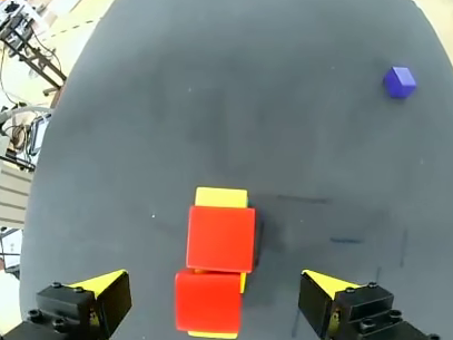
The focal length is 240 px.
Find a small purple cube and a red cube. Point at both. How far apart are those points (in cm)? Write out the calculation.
Small purple cube: pixel (400, 83), depth ≈ 20.4 cm
Red cube: pixel (222, 232), depth ≈ 10.7 cm
Difference in the image plane ≈ 26.3 cm
Depth difference = 20.4 − 10.7 = 9.7 cm
Total distance = √(difference in the image plane² + depth difference²) = √(26.3² + 9.7²) = 28.0 cm
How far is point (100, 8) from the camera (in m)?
1.33
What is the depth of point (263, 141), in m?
0.24
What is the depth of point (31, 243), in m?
0.25
